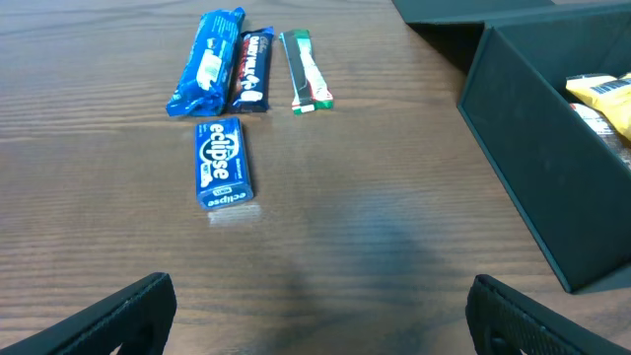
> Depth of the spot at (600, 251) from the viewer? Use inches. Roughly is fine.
Around 7 in.
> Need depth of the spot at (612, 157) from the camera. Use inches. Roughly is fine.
It's 6 in away.
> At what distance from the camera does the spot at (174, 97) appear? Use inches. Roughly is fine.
The spot at (174, 97) sits about 11 in away.
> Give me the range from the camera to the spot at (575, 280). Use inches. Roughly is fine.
The spot at (575, 280) sits about 7 in away.
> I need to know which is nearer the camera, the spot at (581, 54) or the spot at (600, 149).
The spot at (600, 149).
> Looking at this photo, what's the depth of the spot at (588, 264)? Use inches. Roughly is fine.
Close to 7 in.
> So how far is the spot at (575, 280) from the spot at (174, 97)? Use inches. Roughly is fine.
I get 13 in.
